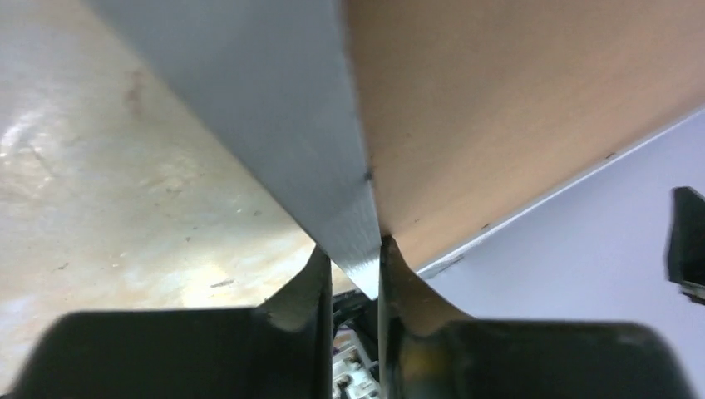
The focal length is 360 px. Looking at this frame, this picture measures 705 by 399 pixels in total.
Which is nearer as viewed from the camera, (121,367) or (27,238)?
(121,367)

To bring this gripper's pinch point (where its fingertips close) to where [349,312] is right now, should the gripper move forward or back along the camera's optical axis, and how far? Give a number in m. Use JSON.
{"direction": "forward", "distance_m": 0.293}

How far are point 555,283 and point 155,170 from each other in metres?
0.690

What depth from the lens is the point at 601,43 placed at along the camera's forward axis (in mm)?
127

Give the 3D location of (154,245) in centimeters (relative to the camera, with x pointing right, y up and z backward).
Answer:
(-5.9, -1.3, -10.3)

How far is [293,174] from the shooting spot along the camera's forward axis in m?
0.089

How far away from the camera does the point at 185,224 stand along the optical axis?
0.330ft

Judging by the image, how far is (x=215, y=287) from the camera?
16.1 cm

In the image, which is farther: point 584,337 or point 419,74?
point 419,74

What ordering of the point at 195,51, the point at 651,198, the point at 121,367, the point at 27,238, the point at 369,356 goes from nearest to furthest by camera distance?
the point at 121,367 → the point at 195,51 → the point at 27,238 → the point at 369,356 → the point at 651,198

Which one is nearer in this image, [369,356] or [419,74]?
[419,74]

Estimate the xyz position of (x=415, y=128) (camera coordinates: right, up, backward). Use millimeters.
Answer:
(18, 23, -116)

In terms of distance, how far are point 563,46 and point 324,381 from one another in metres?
0.121

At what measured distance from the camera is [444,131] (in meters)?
0.128

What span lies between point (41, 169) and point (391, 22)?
0.069 m

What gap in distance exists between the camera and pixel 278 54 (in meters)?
0.061

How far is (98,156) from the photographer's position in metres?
0.065

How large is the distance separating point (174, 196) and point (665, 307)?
0.703m

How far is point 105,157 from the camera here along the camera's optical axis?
2.59 inches

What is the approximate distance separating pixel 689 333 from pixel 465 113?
644 millimetres

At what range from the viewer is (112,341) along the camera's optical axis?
32mm

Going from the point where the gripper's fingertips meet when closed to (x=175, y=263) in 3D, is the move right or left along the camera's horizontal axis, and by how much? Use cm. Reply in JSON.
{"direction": "left", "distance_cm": 6.2}

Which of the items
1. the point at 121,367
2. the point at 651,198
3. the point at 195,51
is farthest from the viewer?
the point at 651,198

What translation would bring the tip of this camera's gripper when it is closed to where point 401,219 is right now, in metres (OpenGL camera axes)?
(0.024, 0.008, -0.057)

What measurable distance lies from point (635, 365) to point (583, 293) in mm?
687

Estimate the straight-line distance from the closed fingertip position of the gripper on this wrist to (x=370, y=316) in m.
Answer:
0.330

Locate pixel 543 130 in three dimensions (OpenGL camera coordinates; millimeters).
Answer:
(94, 35, -181)
